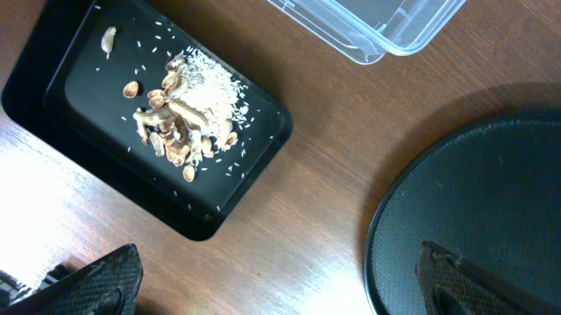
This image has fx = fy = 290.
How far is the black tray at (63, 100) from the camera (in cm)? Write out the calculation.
Actual span ≈ 27.8 cm
Edges: (34, 31), (254, 179)
Apparent span = √((254 - 34)² + (179 - 31)²) = 265 px
Distance from the camera = focal length · actual span / apparent span = 290 · 27.8 / 265 = 30.4 cm
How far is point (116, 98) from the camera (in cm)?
33.3
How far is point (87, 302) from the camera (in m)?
0.07
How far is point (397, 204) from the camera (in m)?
0.35
